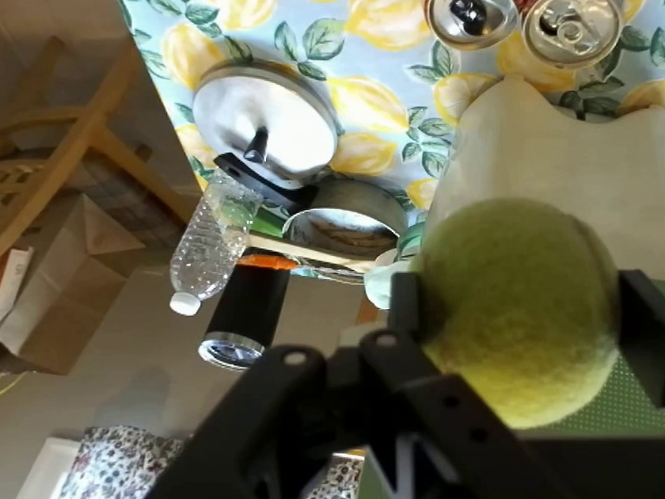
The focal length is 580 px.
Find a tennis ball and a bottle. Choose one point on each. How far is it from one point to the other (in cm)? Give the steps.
Tennis ball: pixel (514, 265), depth ≈ 14.2 cm
Bottle: pixel (211, 245), depth ≈ 66.0 cm
Offset across the image ≈ 25.6 cm
Depth offset = 66.0 - 14.2 = 51.8 cm
Distance = √(offset across the image² + depth offset²) = √(25.6² + 51.8²) = 57.8 cm
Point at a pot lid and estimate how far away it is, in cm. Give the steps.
Position in the image: (264, 119)
Opposite edges: (198, 89), (332, 153)
Span in pixels = √((332 - 198)² + (153 - 89)²) = 148 px
True span ≈ 15.3 cm
Depth = focal length × true span / span in pixels = 580 × 15.3 / 148 = 60.0 cm
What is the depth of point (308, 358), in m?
0.115
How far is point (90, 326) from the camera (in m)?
1.483
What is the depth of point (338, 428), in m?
0.116
